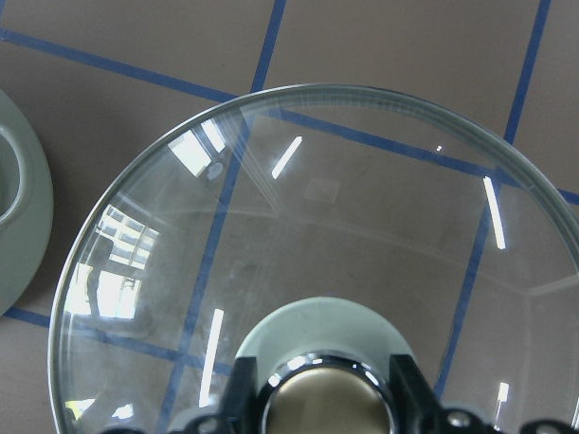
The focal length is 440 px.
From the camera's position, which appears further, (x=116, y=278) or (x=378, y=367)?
(x=116, y=278)

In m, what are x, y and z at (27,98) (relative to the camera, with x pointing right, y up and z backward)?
(-0.234, 0.106, -0.389)

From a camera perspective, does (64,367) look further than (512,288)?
No

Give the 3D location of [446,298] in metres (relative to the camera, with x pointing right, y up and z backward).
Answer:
(0.145, -0.075, -0.402)

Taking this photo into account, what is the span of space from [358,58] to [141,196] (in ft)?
0.871

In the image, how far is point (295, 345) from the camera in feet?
0.495

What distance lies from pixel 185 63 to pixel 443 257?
0.292 m

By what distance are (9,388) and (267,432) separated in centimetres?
37.3

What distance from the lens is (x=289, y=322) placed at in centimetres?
15.4

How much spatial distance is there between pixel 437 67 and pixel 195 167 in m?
0.275

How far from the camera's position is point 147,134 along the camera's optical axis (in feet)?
1.289

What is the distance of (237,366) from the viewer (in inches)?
5.43

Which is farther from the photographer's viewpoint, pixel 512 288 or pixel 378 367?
pixel 512 288

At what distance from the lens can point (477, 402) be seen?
15.45 inches

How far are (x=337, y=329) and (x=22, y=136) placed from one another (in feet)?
1.023

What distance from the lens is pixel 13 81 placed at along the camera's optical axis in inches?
15.29

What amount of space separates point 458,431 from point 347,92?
15.5cm

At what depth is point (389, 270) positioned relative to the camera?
39.8 cm

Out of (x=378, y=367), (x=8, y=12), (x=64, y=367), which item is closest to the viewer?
(x=378, y=367)

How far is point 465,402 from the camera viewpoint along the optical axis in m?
0.394

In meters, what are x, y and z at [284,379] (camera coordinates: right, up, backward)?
(-0.001, -0.050, -0.136)

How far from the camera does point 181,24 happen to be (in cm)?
39.1

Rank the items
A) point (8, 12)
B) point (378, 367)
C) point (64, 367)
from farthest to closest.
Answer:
1. point (8, 12)
2. point (64, 367)
3. point (378, 367)
